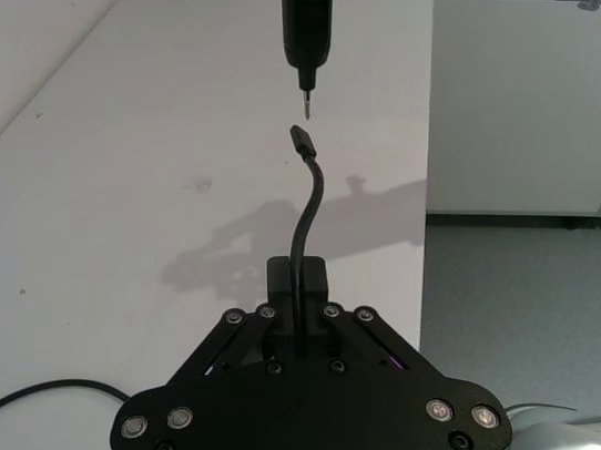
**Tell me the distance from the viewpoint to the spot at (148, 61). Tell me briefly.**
62.1 cm or so.

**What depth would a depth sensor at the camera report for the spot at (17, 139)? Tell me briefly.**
Depth: 53.1 cm.

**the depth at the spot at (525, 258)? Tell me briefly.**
About 119.8 cm.

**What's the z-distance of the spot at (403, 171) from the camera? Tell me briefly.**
42.2 cm or so.

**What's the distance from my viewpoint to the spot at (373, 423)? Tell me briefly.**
Close to 10.1 cm.

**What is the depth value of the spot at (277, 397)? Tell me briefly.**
10.6 cm.

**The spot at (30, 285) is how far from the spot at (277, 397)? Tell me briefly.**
I get 36.1 cm.

